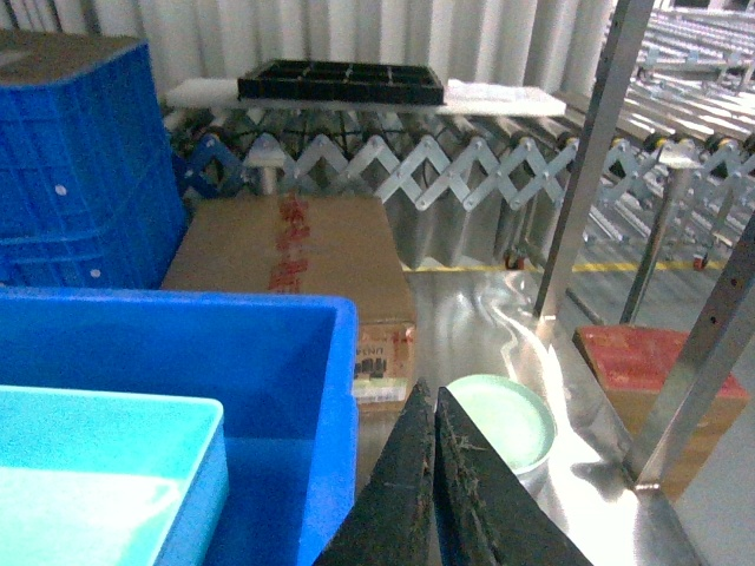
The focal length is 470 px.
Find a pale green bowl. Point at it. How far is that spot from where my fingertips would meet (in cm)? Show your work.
Where the fingertips would meet: at (426, 399), depth ≈ 10.1 cm
Pale green bowl: at (503, 419), depth ≈ 76.1 cm
Forward = object depth - fingertip depth = 76.1 - 10.1 = 66.0 cm
Right of the fingertips ≈ 18.3 cm
Down from the fingertips ≈ 18.2 cm
Distance = √(forward² + right² + down²) = √(66.0² + 18.3² + 18.2²) = 70.9 cm
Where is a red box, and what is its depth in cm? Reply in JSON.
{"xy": [644, 354], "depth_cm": 100.8}
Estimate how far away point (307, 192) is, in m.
1.040
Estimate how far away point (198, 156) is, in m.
1.002
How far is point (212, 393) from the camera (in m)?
0.443
